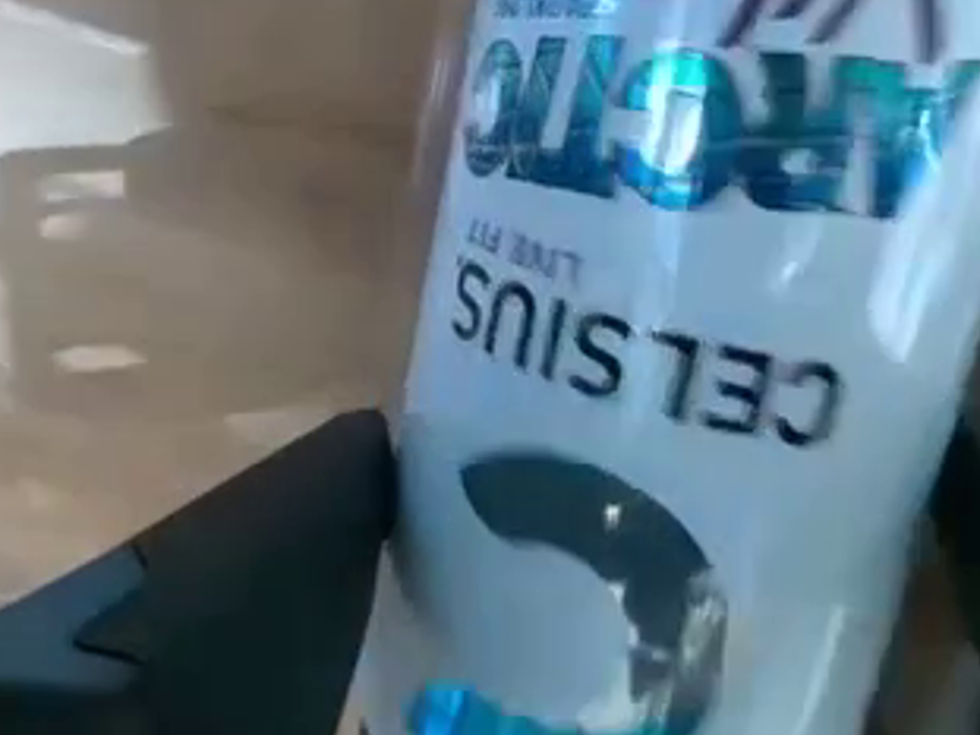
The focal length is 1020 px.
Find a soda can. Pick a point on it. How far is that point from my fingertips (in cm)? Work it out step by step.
Where the fingertips would meet: pixel (667, 448), depth ≈ 10.9 cm
Soda can: pixel (710, 339), depth ≈ 7.9 cm
Forward = object depth - fingertip depth = 7.9 - 10.9 = -3.0 cm
Right of the fingertips ≈ 0.0 cm
Down from the fingertips ≈ -1.4 cm
Distance = √(forward² + right² + down²) = √((-3.0)² + 0.0² + (-1.4)²) = 3.3 cm
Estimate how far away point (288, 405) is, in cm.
13.0
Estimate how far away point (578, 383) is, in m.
0.082
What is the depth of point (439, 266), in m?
0.093
